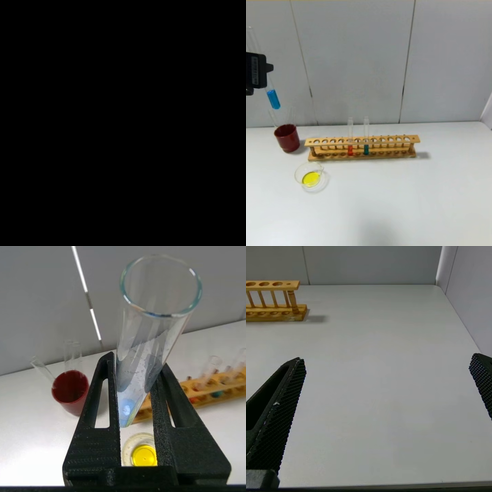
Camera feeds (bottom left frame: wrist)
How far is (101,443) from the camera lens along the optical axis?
76mm

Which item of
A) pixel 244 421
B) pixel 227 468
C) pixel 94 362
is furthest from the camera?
pixel 94 362

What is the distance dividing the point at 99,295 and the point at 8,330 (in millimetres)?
225

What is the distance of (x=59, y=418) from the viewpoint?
543 millimetres

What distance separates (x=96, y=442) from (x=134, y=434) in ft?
1.410

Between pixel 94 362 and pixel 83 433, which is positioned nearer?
pixel 83 433

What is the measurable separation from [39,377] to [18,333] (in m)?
0.152

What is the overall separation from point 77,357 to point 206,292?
1.235 ft

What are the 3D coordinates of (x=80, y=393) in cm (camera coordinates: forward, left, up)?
(54.3, 10.7, -6.1)

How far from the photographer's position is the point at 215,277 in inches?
19.74

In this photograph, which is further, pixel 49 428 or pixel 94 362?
pixel 94 362

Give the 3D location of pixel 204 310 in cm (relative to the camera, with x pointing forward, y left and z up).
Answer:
(58.4, -21.2, 15.3)

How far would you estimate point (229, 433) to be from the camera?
48.7cm

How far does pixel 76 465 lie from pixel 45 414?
524 millimetres

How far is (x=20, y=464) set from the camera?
493mm

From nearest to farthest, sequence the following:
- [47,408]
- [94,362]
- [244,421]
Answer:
[244,421] → [47,408] → [94,362]

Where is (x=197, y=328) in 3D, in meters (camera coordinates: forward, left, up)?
(0.638, -0.213, 0.116)

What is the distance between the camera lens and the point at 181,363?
589 mm

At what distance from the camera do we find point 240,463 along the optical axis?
453mm

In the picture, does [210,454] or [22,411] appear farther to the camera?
[22,411]

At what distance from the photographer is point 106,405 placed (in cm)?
54.6

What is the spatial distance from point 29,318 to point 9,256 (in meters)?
0.141

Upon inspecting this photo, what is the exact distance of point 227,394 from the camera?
20.69 inches
